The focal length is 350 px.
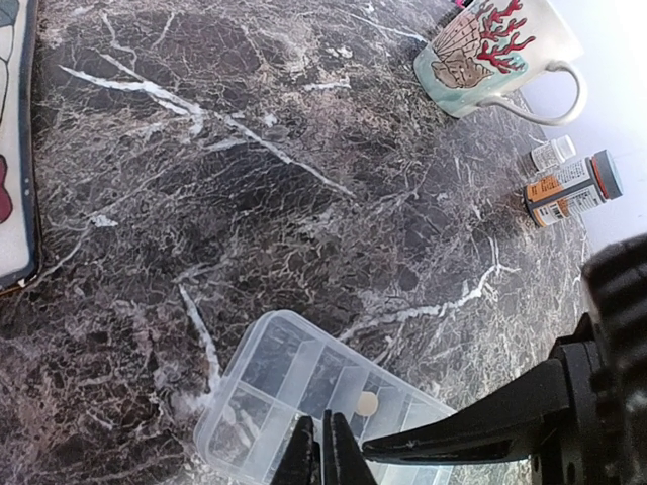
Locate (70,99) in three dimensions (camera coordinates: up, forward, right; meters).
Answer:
(0.065, 0.120, -0.110)

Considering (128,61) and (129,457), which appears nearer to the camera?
(129,457)

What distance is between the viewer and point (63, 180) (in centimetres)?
11.2

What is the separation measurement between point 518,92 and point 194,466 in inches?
25.30

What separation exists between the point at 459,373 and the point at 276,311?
13.5cm

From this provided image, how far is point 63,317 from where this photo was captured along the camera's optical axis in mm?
100

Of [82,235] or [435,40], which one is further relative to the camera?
[435,40]

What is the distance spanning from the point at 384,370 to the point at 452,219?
0.435ft

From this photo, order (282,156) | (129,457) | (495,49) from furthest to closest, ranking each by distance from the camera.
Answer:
(495,49) > (282,156) > (129,457)

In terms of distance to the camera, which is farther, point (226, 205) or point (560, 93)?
point (560, 93)

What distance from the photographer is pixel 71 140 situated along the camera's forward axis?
0.12m

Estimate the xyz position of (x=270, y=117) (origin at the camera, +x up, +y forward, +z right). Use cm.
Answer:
(6.7, 17.7, -2.4)

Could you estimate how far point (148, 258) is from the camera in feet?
0.41

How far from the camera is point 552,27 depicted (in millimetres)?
175

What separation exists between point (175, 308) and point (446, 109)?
277 millimetres

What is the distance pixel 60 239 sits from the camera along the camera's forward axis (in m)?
0.11

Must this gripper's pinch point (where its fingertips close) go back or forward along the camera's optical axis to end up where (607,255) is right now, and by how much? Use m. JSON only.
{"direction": "back", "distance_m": 0.056}

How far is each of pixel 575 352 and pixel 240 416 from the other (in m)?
0.13

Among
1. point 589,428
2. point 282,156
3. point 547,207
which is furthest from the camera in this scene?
point 547,207

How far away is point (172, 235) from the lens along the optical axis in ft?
0.43

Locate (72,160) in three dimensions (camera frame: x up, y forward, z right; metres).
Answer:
(0.034, 0.116, -0.100)

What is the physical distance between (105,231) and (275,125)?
0.10m

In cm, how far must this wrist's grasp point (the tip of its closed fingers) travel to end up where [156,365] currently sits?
6.5

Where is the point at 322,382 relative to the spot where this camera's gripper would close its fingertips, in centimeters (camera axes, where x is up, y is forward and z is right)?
(-0.8, 5.4, 0.1)

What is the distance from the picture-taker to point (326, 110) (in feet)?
0.66

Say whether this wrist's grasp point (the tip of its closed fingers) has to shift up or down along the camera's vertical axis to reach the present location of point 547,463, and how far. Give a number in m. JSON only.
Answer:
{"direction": "down", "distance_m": 0.035}

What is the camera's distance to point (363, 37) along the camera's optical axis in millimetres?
257
